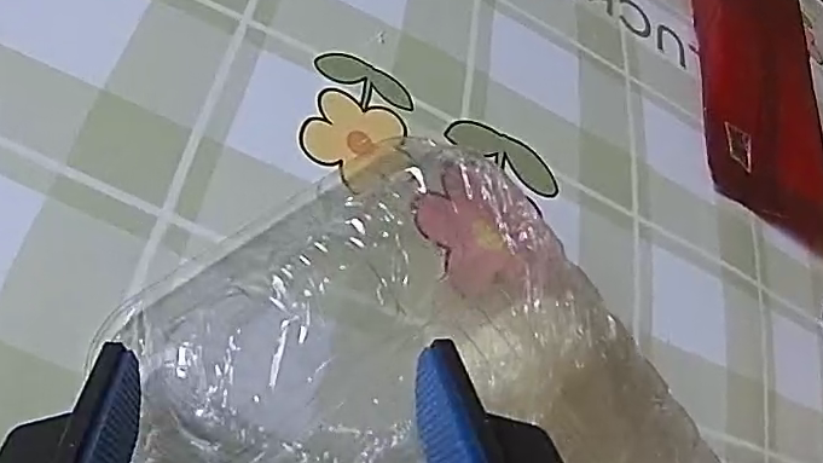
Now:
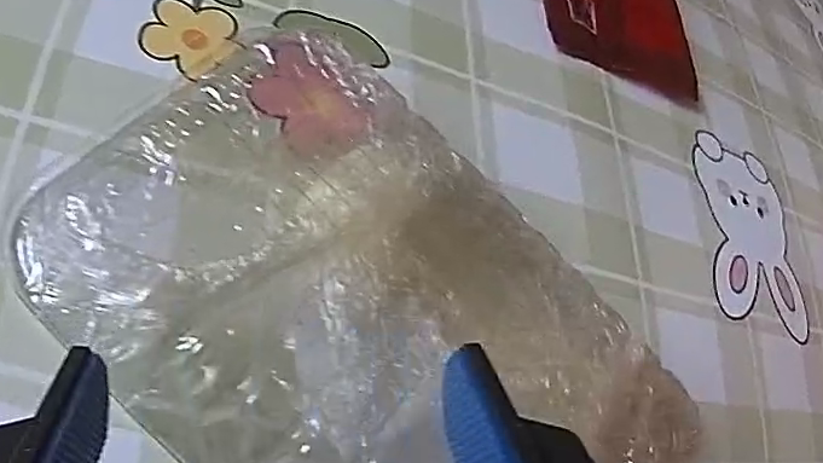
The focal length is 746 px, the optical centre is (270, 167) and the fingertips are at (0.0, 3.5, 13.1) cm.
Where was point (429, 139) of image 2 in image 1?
[585, 297]
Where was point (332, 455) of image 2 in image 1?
out of view
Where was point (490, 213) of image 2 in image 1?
[638, 384]
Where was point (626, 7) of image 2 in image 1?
[779, 145]
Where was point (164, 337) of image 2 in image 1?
out of view
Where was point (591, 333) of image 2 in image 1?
out of view
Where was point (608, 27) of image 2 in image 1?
[762, 165]
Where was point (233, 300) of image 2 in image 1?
out of view
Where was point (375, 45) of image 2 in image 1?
[544, 169]
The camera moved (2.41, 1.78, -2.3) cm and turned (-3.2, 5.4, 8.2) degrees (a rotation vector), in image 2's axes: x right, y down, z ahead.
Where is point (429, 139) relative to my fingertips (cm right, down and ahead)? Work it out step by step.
In image 1: (585, 297)
Lens distortion: too large to triangulate
Depth by eye ≈ 19.4 cm
Right of the camera = (x - centre x) × depth / focal length = (429 - 270) × 19.4 / 746 = 4.1 cm
Down from the camera = (y - centre y) × depth / focal length = (139 - 167) × 19.4 / 746 = -0.7 cm
Offset = (right, down, depth) - fingertips = (4.1, -0.7, 19.4) - (0.0, 3.5, 13.1) = (4.1, -4.2, 6.3) cm
Between the fingers? no
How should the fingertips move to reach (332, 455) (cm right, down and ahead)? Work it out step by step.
In image 1: out of view, so can't triangulate
Depth by eye ≈ 14.5 cm
Right of the camera ≈ 1.3 cm
Down from the camera ≈ 5.9 cm
Offset = (right, down, depth) - fingertips = (1.3, 5.9, 14.5) - (0.0, 3.5, 13.1) = (1.3, 2.4, 1.4) cm
Between the fingers? no
